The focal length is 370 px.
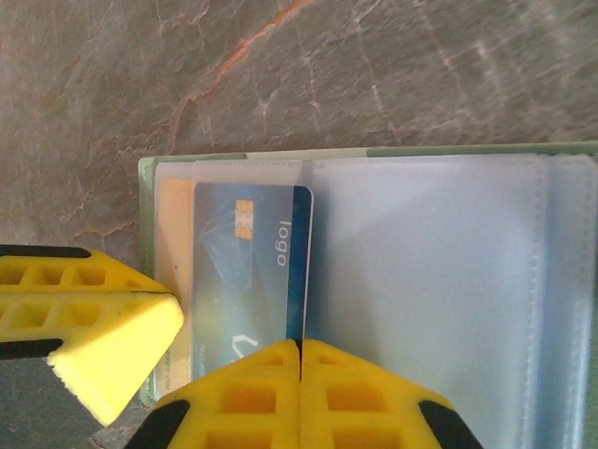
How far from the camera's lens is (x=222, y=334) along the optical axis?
0.114 m

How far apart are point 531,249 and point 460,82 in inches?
1.64

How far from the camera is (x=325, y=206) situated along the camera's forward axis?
0.097 m

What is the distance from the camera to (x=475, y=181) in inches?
3.07

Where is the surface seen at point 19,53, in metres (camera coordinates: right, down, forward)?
(-0.212, -0.130, 0.281)

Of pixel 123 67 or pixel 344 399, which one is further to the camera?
pixel 123 67

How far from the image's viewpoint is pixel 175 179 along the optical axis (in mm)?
135

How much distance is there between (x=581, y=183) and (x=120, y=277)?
133mm

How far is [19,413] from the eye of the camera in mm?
101

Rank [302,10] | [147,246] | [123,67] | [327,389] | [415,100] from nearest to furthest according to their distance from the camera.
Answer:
[327,389]
[415,100]
[302,10]
[147,246]
[123,67]

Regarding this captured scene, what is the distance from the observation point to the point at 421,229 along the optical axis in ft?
0.277

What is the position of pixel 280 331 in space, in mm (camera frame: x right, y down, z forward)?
(-5, 27, 97)

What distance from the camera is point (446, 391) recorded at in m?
0.083

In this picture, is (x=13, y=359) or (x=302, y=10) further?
(x=302, y=10)

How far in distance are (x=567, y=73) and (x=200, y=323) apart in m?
0.118

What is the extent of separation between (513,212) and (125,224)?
165 millimetres

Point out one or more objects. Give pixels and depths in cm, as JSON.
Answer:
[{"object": "empty pocket", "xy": [433, 280], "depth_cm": 8.3}]

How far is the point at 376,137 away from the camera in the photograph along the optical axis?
100 mm
